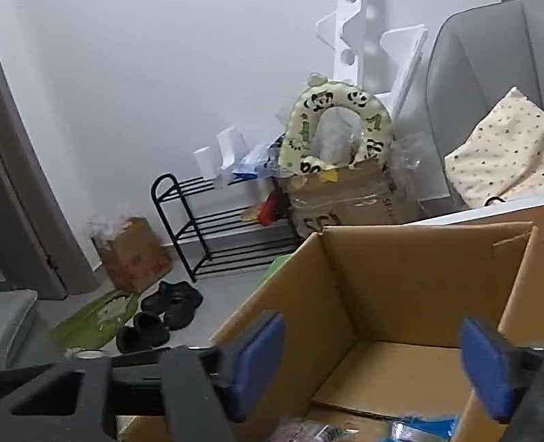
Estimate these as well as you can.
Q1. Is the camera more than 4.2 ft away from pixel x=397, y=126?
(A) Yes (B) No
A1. (A)

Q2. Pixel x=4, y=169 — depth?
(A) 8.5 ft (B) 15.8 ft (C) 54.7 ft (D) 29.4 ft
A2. (A)

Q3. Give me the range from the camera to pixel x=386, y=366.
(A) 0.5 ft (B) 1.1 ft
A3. (B)

